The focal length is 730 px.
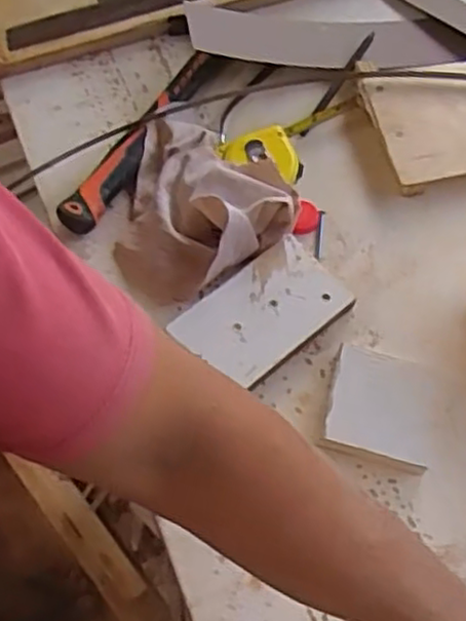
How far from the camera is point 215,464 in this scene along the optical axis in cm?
31.3

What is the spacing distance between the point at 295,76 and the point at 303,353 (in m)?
0.271

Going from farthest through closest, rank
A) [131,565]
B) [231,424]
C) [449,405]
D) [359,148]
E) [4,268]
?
[131,565], [359,148], [449,405], [231,424], [4,268]

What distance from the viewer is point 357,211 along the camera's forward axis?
0.635 m

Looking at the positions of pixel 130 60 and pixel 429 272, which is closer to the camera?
pixel 429 272

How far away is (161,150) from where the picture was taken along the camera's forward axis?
2.082 feet

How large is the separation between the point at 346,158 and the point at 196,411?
41.3 centimetres

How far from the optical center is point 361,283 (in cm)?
60.9

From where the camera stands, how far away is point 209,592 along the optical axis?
1.656ft

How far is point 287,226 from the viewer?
596mm

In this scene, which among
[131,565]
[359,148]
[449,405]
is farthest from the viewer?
[131,565]

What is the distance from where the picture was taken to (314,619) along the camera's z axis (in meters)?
0.497

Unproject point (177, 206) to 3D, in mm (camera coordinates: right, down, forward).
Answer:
(-47, -87, 603)

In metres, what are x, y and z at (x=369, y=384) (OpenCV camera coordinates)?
(0.103, 0.056, 0.555)

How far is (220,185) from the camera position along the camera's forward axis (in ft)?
1.914

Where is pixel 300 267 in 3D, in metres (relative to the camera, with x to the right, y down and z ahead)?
(0.055, -0.035, 0.592)

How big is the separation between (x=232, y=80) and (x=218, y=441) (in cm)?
44.4

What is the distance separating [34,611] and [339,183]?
917mm

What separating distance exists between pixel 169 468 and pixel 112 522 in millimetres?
987

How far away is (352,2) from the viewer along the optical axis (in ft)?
2.415

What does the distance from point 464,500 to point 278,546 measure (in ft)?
0.822

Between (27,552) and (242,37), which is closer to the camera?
(242,37)

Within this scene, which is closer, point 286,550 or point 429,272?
point 286,550
